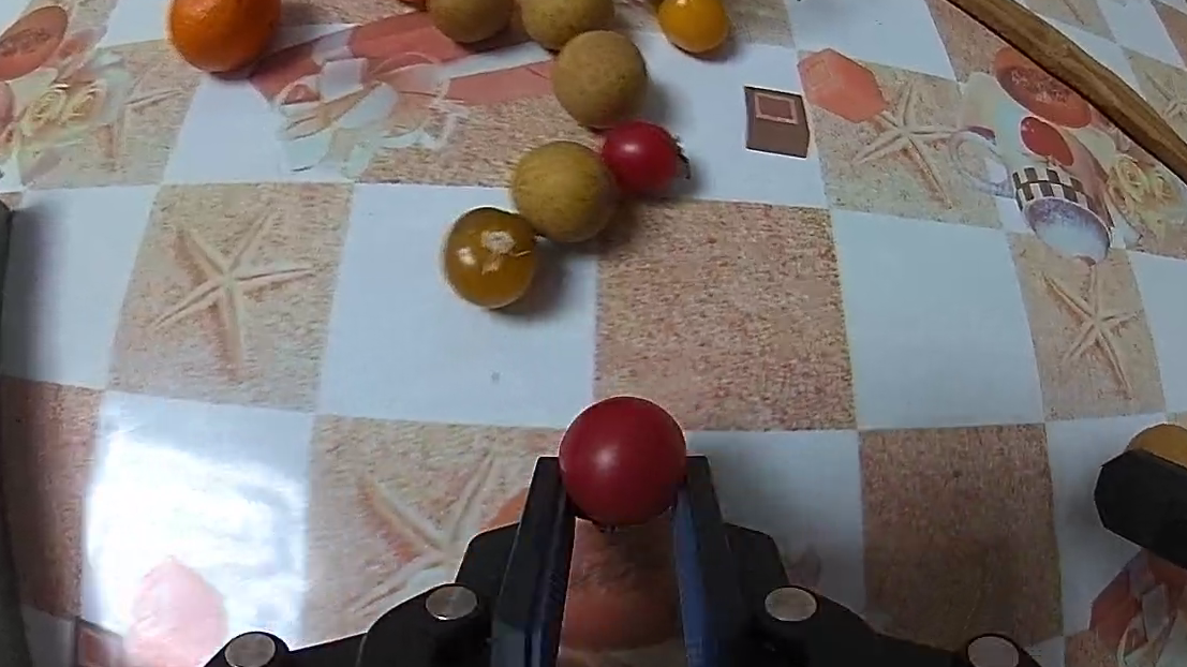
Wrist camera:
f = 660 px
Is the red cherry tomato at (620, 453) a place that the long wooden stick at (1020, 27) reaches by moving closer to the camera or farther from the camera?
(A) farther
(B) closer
(B) closer
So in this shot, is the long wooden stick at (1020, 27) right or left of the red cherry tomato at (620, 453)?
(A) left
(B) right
(B) right
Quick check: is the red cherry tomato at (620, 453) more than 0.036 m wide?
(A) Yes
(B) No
(B) No
